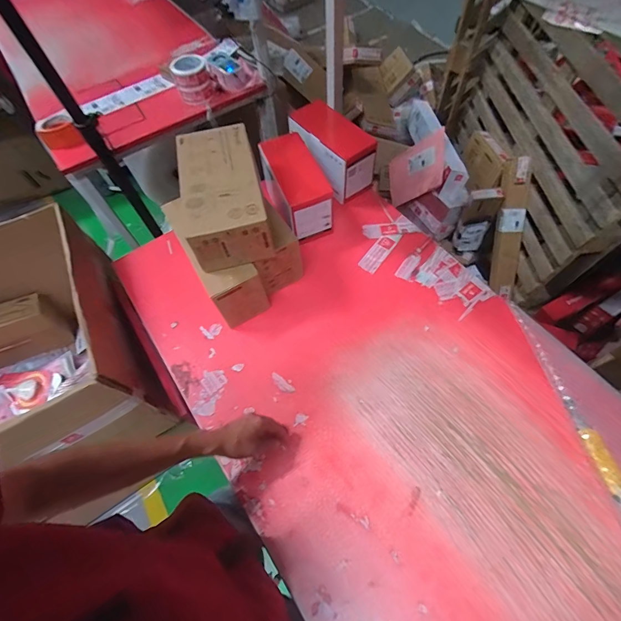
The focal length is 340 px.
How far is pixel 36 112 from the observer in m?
1.38

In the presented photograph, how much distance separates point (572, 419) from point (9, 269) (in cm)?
136.4

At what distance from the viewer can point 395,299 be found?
0.83m

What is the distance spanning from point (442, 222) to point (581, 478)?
4.784ft

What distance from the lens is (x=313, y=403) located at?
713mm

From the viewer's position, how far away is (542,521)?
59.9 cm

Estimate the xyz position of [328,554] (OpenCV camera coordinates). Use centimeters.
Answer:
(3.1, 41.8, 59.1)

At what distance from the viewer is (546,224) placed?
1541 millimetres

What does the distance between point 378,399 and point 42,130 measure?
119.6 cm

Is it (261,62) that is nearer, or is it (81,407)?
(81,407)

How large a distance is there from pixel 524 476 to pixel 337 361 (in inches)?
15.95

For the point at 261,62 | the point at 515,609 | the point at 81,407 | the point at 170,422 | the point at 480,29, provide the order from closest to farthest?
the point at 515,609, the point at 81,407, the point at 170,422, the point at 261,62, the point at 480,29

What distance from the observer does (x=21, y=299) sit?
0.96 meters

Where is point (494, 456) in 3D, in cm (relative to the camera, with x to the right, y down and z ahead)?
(34.8, 27.6, 65.0)

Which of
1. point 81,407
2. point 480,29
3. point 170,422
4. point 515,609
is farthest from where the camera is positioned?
point 480,29

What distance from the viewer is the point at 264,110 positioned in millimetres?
1307

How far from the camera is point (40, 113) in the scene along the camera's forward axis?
138.4cm

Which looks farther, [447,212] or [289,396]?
[447,212]

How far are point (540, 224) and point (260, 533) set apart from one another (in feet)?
5.50

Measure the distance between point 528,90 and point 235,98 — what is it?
144.3 cm

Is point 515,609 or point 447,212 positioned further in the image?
point 447,212

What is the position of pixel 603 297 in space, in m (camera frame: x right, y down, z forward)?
(1.420, -0.063, 1.668)

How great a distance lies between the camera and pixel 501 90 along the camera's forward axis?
72.68 inches
